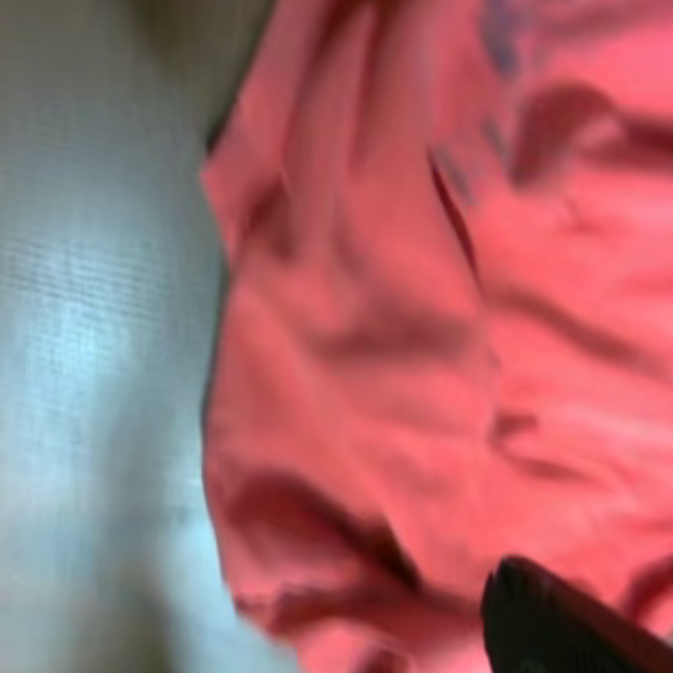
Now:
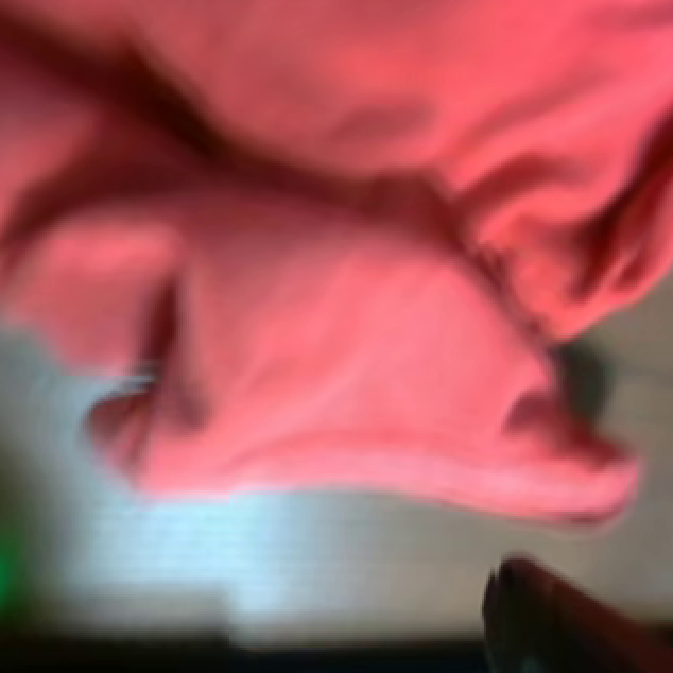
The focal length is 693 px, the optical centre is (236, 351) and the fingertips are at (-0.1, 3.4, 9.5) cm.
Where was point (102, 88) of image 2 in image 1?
[368, 553]
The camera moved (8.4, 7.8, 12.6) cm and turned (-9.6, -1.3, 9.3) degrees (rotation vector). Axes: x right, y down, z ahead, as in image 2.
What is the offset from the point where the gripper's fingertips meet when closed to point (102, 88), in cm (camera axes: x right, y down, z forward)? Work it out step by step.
Same point in image 1: (368, 553)
Lens distortion: small
With the camera's turn undone = (368, 553) rotated by (9.6, 1.3, -9.3) degrees = (401, 409)
Parallax in y = 409 - 88 = 321 px
Pixels from centre = 409 - 351 = 58 px
Depth = (focal length × move down - pixels from centre × move ahead) / parallax = (693 × 7.8 - 58 × 12.6) / 321 = (5405.4 - 730.8) / 321 = 4674.6 / 321 = 14.6 cm
Right of the camera = (x - centre x) × depth / focal length = (102 - 236) × 14.6 / 693 = -2.8 cm
Down from the camera = (y - centre y) × depth / focal length = (88 - 351) × 14.6 / 693 = -5.5 cm
Offset = (right, down, depth) - fingertips = (-2.8, -5.5, 14.6) - (-0.1, 3.4, 9.5) = (-2.7, -8.9, 5.1) cm
Between the fingers? no
